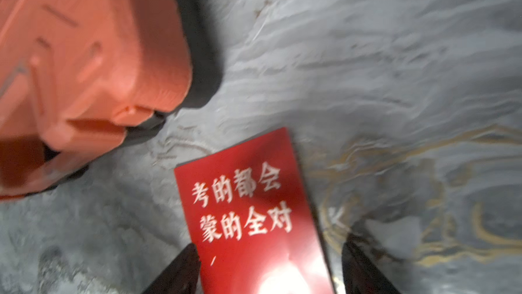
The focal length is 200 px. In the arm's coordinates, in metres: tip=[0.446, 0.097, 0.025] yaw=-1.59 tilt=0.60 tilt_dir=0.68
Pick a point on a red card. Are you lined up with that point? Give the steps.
Red card: at (265, 277)
Going straight down, the gripper lands at: (284, 240)
Error right in the image ~ -0.013 m
Error up in the image ~ -0.023 m
Image right, in the arm's axes = (cos(yaw), sin(yaw)) = (cos(-1.59), sin(-1.59)) = (-0.019, -1.000)
Image up, in the arm's axes = (-sin(yaw), cos(yaw)) = (1.000, -0.019)
Move = error right * image right + error up * image up = -0.013 * (-0.019, -1.000) + (-0.023) * (1.000, -0.019) = (-0.023, 0.013) m
Target = tip + move = (0.446, 0.097) + (-0.023, 0.013) = (0.423, 0.110) m
Distance to move = sqrt((-0.023)**2 + 0.013**2) = 0.026 m
Lined up (within 0.02 m)? 0.026 >= 0.02, so no
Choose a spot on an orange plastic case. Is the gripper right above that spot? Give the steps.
Orange plastic case: at (96, 59)
Going straight down, the gripper lands at: (284, 240)
Error right in the image ~ -0.060 m
Error up in the image ~ 0.082 m
Image right, in the arm's axes = (cos(yaw), sin(yaw)) = (cos(-1.59), sin(-1.59)) = (-0.019, -1.000)
Image up, in the arm's axes = (-sin(yaw), cos(yaw)) = (1.000, -0.019)
Move = error right * image right + error up * image up = -0.060 * (-0.019, -1.000) + 0.082 * (1.000, -0.019) = (0.083, 0.058) m
Target = tip + move = (0.446, 0.097) + (0.083, 0.058) = (0.529, 0.155) m
Distance to move = sqrt(0.083**2 + 0.058**2) = 0.101 m
Lined up (within 0.02 m)? 0.101 >= 0.02, so no
